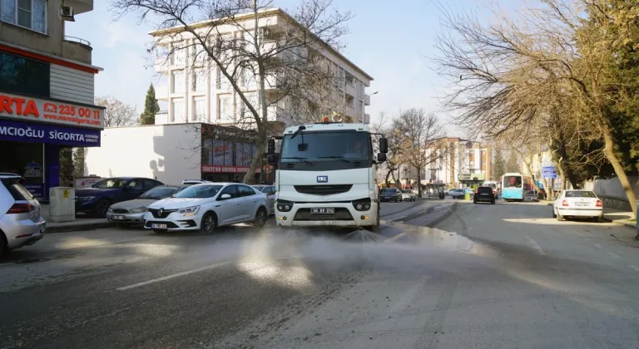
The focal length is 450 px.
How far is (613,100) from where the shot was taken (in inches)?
706

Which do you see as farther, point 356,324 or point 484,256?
point 484,256

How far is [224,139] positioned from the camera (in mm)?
31719

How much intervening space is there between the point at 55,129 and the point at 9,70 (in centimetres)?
278

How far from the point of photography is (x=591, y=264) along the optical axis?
26.9 feet

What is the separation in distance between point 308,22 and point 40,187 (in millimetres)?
14903

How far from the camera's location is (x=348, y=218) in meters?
9.37

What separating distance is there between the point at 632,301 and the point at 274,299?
450cm

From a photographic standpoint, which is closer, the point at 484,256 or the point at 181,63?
the point at 484,256

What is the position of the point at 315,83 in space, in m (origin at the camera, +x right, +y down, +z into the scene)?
(-0.20, -4.95, 24.28)

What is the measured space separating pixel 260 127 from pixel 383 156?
1496 centimetres

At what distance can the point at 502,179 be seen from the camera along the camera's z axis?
4997cm

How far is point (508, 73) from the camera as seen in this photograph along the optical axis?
16.3 metres

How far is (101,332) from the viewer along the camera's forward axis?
4.27 meters

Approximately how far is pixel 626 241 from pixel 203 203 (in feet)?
38.0

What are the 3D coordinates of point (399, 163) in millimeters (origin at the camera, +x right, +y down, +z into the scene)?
(10428, -1459, 58094)

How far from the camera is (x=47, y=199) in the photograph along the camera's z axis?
2016 centimetres

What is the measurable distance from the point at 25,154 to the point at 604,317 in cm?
2170

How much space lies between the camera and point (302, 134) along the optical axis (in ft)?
33.1

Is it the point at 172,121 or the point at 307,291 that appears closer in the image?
the point at 307,291

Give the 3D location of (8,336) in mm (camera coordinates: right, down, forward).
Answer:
(-2879, 1507, 4145)

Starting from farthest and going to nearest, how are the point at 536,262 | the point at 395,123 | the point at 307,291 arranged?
the point at 395,123 → the point at 536,262 → the point at 307,291

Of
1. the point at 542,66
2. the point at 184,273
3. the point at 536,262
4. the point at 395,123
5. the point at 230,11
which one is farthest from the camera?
the point at 395,123
